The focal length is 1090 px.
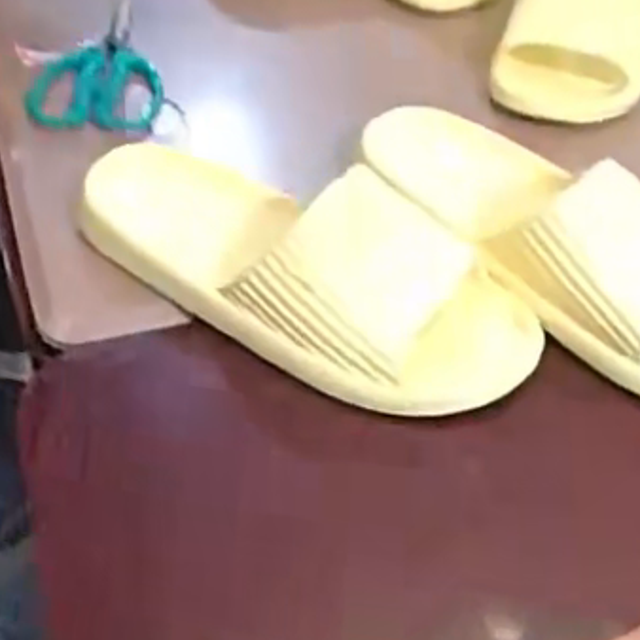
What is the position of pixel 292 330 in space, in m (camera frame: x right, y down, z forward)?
(-0.014, 0.005, 0.550)

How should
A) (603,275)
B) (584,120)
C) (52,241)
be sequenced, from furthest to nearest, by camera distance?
(584,120) > (52,241) > (603,275)

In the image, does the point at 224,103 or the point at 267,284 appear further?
the point at 224,103

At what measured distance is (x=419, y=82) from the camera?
28.95 inches

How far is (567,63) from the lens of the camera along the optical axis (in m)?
0.730

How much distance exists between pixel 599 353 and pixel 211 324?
0.669 ft

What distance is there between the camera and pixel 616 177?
1.925ft

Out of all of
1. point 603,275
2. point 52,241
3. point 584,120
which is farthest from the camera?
point 584,120

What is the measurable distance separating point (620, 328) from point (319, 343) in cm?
15.4

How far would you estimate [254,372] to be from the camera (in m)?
0.564

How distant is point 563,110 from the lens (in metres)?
0.727

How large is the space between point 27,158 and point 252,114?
16.4 centimetres

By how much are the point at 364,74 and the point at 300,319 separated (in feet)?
0.907

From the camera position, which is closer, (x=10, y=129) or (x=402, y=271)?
(x=402, y=271)

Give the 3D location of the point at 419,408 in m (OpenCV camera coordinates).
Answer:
(0.049, 0.044, 0.544)

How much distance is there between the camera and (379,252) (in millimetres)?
563

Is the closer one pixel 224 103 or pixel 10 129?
pixel 10 129

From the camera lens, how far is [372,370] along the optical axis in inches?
21.10

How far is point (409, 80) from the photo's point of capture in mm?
741

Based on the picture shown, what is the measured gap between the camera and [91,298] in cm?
59.7

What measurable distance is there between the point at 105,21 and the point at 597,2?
35.1 centimetres

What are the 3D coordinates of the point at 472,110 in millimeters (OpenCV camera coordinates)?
(100, -137, 706)

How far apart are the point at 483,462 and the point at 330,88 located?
32.0 centimetres
